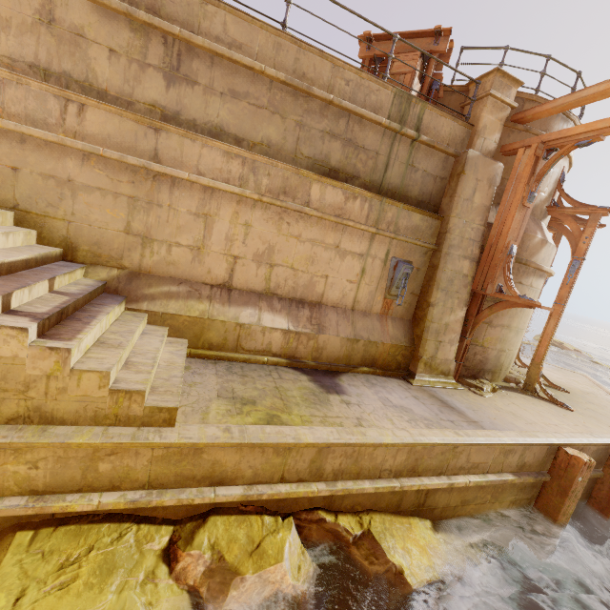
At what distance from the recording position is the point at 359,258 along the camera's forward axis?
6664 millimetres

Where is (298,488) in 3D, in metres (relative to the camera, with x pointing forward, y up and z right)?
(3.99, -2.40, -0.08)

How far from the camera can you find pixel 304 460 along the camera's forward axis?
402 centimetres

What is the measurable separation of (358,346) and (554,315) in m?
5.55

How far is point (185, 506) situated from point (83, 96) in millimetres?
5915

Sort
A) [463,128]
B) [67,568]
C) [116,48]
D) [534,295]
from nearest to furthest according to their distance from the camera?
[67,568] → [116,48] → [463,128] → [534,295]

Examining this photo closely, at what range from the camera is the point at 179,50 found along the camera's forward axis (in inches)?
196

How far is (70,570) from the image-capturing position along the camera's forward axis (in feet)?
9.62

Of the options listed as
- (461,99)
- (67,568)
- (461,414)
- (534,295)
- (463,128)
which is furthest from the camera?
(534,295)

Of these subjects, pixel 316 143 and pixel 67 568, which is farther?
pixel 316 143

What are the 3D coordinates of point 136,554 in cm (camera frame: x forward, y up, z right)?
(326, -266, -180)

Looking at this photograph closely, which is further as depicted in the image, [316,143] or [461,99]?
[461,99]

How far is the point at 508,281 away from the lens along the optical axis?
22.2 feet

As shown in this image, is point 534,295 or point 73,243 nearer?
point 73,243

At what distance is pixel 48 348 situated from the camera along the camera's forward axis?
296 centimetres

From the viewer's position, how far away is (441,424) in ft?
17.4

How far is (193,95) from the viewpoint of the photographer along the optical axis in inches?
204

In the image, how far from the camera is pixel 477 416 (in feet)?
19.7

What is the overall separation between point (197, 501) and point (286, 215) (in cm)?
478

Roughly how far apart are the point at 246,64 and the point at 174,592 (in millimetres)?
7423

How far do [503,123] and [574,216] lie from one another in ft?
13.9

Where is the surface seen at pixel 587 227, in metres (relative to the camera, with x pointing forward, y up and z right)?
(7.64, 1.95, 7.08)

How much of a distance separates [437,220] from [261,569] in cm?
704
